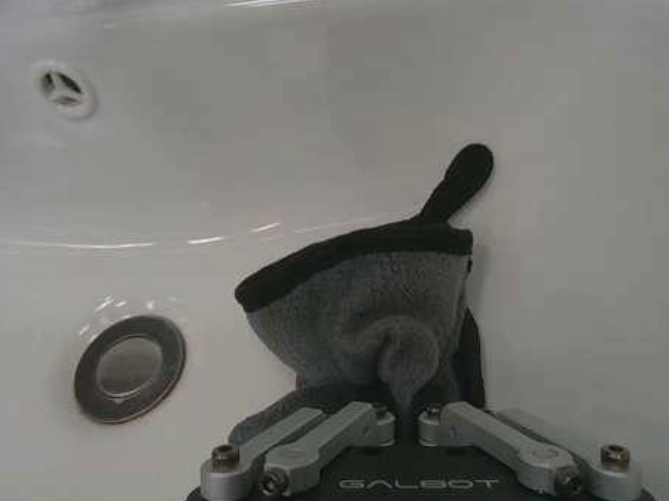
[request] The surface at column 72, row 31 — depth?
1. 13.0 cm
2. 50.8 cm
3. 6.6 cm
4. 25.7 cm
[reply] 4
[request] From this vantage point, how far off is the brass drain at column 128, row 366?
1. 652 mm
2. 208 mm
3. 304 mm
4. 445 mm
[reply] 3
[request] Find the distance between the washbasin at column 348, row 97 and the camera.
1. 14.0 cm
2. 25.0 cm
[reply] 2
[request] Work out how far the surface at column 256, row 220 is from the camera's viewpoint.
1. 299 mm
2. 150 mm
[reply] 1
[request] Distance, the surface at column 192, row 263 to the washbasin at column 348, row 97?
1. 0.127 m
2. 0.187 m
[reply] 1
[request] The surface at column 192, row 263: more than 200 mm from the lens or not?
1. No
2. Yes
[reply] 2
